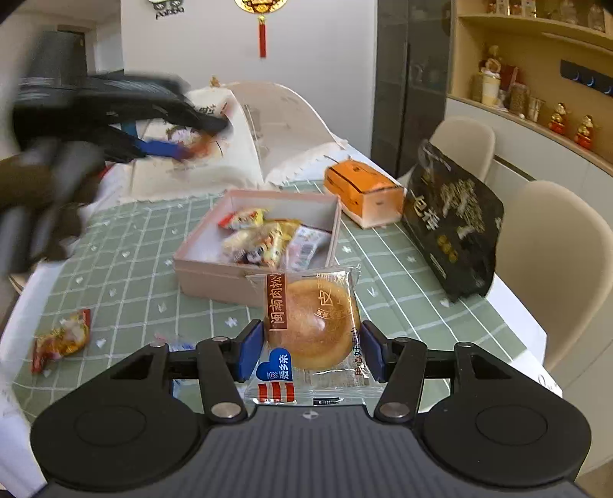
Which is nearest the camera out of point (378, 126) and point (278, 231)?
point (278, 231)

Find which of point (362, 346) and point (401, 362) lies farther from the camera.
point (362, 346)

Could you figure out which of point (530, 146) and point (419, 109) is farther away?
point (419, 109)

what depth is point (105, 277) at
In cm, please. A rough figure will do.
40

Based on this photo, what's the distance between point (419, 109) and point (378, 126) (cm)? A rough figure will do.
53

